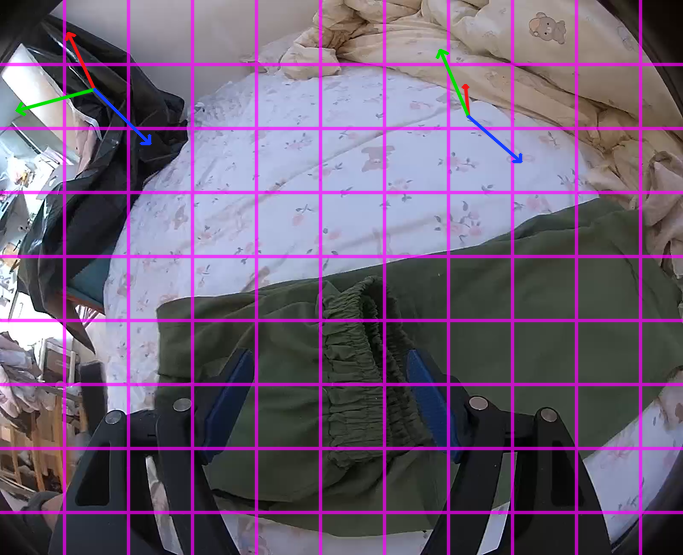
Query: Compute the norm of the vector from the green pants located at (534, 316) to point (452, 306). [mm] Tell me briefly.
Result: ~83 mm
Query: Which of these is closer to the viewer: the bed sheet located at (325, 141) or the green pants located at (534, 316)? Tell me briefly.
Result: It's the green pants.
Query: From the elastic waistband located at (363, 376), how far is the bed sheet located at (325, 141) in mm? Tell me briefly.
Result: Looks like 404 mm.
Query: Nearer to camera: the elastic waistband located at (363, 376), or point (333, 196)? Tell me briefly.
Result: The elastic waistband located at (363, 376) is closest.
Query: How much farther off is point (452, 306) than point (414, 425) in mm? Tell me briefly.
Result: Roughly 43 mm.
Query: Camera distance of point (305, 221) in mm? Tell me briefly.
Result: 356 mm or so.
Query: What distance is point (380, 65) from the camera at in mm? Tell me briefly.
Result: Approximately 516 mm.
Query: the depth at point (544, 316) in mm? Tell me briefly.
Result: Close to 181 mm.
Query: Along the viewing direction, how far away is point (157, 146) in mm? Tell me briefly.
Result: 712 mm or so.
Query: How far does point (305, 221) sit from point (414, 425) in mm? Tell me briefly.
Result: Around 285 mm, point to point.
